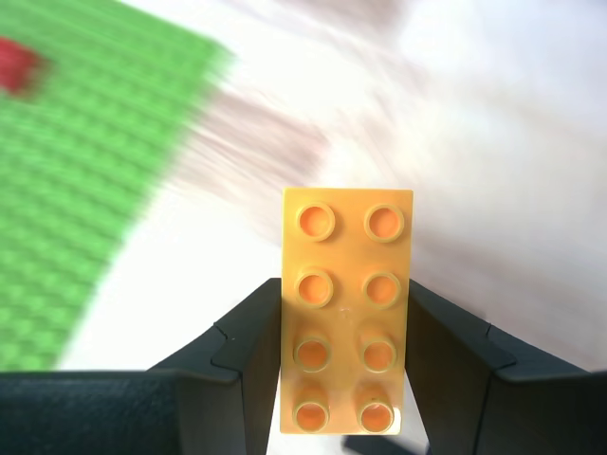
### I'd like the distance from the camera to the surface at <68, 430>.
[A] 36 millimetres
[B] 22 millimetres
A

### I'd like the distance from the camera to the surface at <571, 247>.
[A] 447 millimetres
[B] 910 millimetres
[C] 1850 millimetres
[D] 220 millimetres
D

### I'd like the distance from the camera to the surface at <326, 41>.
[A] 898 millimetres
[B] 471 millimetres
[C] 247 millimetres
C

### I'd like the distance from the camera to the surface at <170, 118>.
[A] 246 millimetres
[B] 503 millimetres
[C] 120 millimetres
A

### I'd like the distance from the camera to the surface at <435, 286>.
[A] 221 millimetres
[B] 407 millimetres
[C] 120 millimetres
A

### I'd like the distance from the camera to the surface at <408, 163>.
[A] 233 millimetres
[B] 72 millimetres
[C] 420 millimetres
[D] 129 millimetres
A

